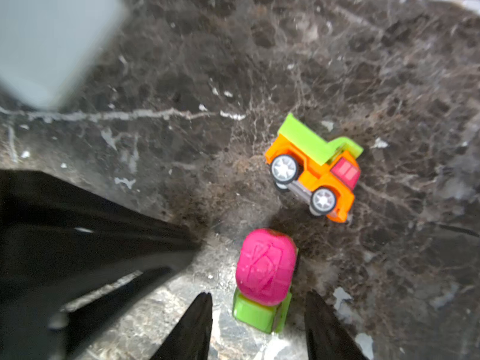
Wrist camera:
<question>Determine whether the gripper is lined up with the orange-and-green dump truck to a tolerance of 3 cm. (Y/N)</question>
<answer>N</answer>
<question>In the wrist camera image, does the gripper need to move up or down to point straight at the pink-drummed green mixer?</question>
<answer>up</answer>
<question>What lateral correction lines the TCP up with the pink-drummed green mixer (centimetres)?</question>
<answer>0.4 right</answer>
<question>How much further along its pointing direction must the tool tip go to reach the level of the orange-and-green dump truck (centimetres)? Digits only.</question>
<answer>2.3</answer>
